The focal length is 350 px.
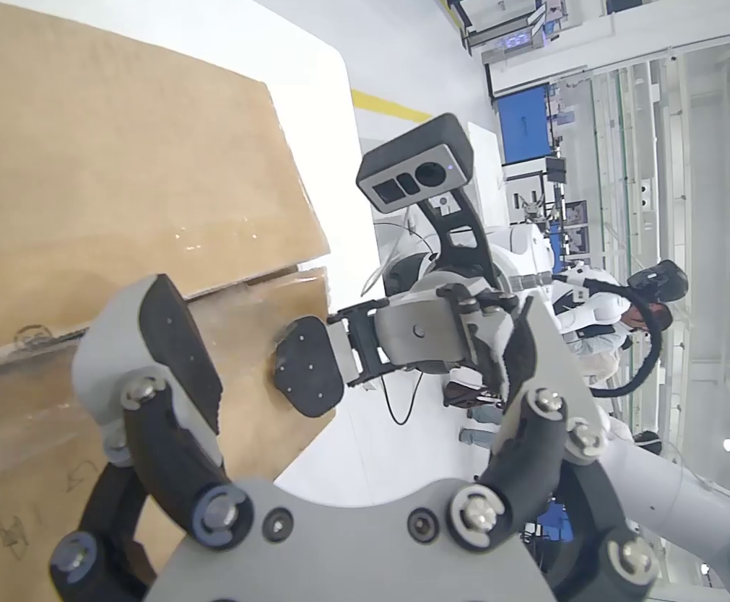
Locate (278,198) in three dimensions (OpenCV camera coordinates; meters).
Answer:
(-0.050, -0.059, 0.195)

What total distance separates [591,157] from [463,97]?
2.857 metres

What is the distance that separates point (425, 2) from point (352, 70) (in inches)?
78.42

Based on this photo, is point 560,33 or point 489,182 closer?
point 489,182

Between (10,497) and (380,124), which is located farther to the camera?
(380,124)

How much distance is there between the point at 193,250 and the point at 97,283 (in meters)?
0.040

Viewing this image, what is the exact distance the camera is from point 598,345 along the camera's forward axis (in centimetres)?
170.3

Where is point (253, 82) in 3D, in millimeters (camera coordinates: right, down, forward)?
(-67, -131, 194)

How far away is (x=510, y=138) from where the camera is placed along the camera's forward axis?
18.474 ft

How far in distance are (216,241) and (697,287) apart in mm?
7025

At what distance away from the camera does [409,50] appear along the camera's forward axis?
107.20 inches

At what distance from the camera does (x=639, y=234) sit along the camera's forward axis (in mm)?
5436

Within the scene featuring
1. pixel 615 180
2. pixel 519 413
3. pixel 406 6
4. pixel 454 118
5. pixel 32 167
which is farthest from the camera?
pixel 615 180

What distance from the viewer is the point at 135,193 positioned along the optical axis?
0.130 metres

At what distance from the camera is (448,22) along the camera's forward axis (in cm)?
367.5

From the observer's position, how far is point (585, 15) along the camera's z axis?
14.245 ft

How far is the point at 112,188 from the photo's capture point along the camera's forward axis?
0.403 ft
